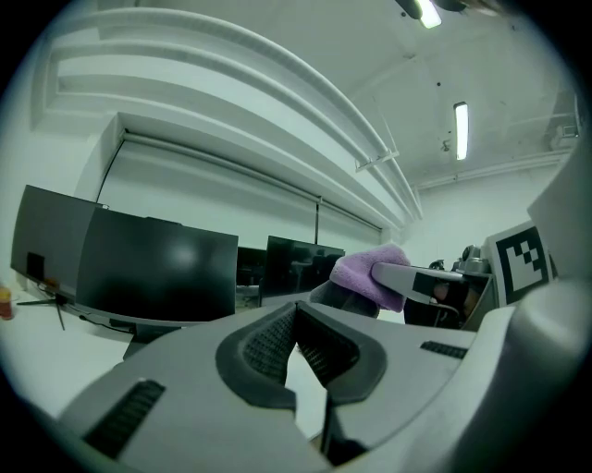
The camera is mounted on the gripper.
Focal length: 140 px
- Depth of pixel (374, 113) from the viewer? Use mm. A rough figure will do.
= 1265
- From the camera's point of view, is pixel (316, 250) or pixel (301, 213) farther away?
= pixel (301, 213)
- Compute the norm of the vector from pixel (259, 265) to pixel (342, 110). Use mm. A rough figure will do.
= 1220
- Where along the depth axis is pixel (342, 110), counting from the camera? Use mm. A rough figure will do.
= 695
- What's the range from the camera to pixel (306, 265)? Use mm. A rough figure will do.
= 746
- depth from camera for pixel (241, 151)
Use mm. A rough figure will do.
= 855
